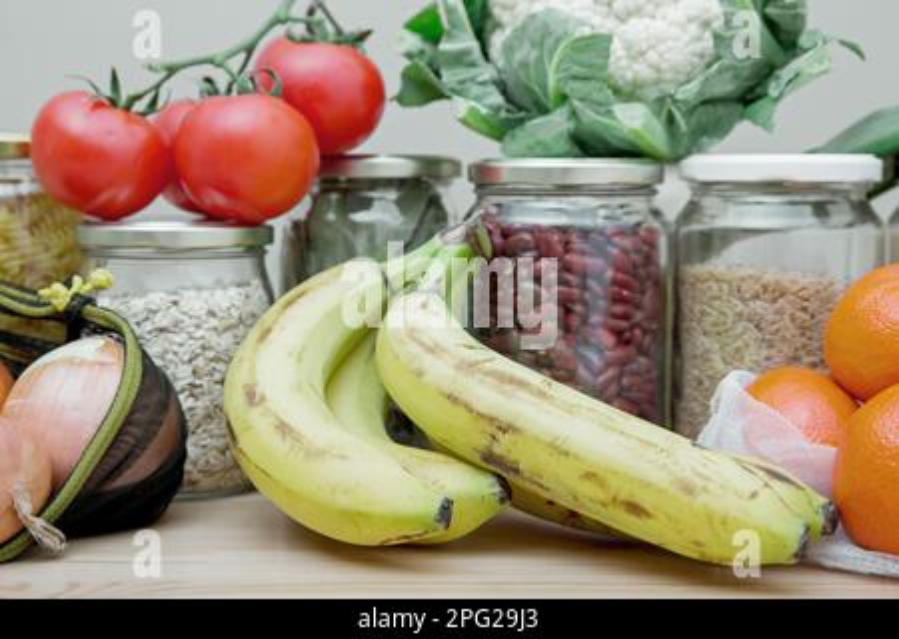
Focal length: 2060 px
### depth of the ripe banana @ [586, 448]
I need it in centimetres.
74.2 cm

### Compute the depth of the glass jar lid @ [782, 168] in camera coordinates. I need it in centimetres.
82.0 cm

### how far away is the jar with red kidney beans @ [578, 276] from the camera in this shot
I need it in centimetres.
83.4 cm

### Please determine how far apart the ripe banana @ [586, 448] and the bunch of bananas @ [472, 434] are. I need it in centimetres.
4.7 cm

### depth from camera for the bunch of bananas
I need it in centimetres.
76.5 cm

### Measure the jar with red kidney beans @ [578, 276] to the glass jar lid @ [782, 168], straight line. I need it in centimetres.
9.2 cm

### Which one's nearer, point [668, 326] or point [690, 502]?
point [690, 502]

### I want to know how far point [448, 380] is from point [824, 186]. I need it in centimetres.
18.2 cm

